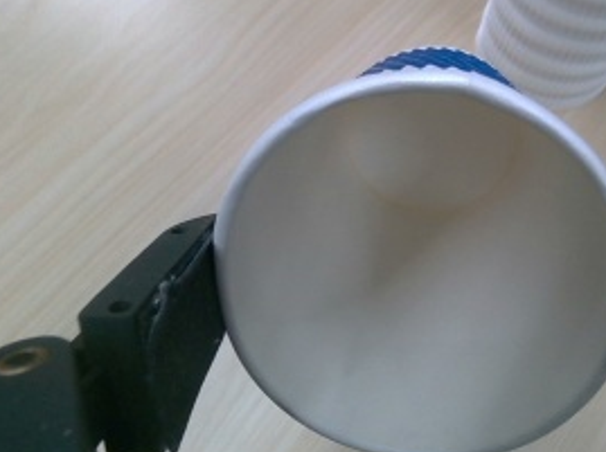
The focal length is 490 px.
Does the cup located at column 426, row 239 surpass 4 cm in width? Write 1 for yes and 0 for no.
1
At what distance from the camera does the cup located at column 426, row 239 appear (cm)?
13.4 cm
